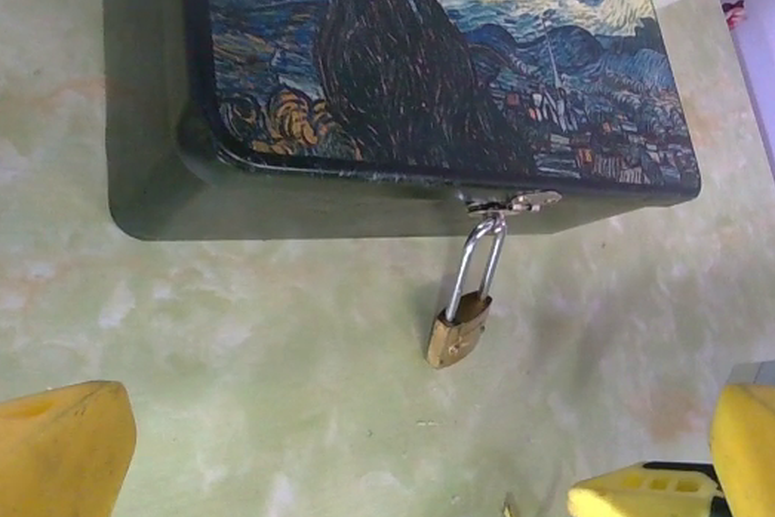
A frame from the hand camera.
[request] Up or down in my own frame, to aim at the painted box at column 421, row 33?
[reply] up
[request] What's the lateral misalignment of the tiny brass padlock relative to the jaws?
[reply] right: 1.5 cm
